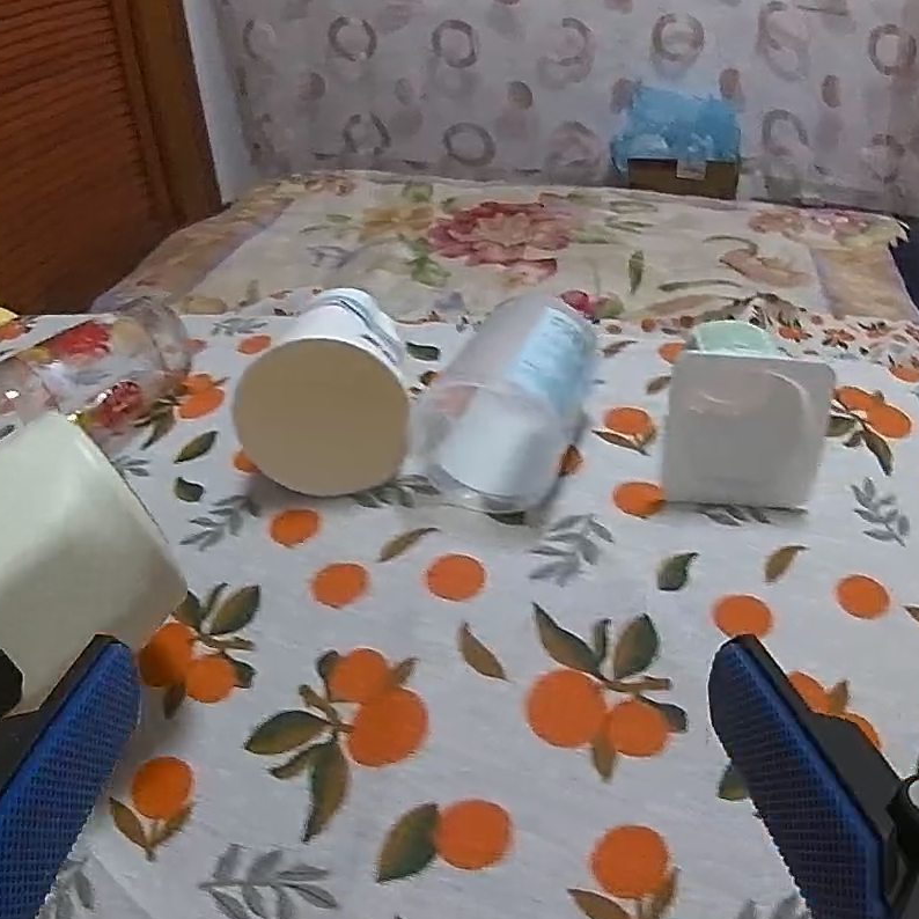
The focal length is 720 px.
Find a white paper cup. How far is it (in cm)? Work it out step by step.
Position in the image: (322, 405)
Opposite edges: (275, 343), (400, 468)
Apparent size = sqrt((400 - 275)^2 + (468 - 343)^2) = 177 px
True size: about 6.9 cm
Distance from the camera = focal length * true size / apparent size = 720 * 6.9 / 177 = 28.1 cm
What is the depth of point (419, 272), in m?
1.112
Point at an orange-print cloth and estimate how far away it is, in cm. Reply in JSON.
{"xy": [425, 875], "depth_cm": 16.4}
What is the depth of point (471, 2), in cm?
176.6
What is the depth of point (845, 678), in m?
0.192
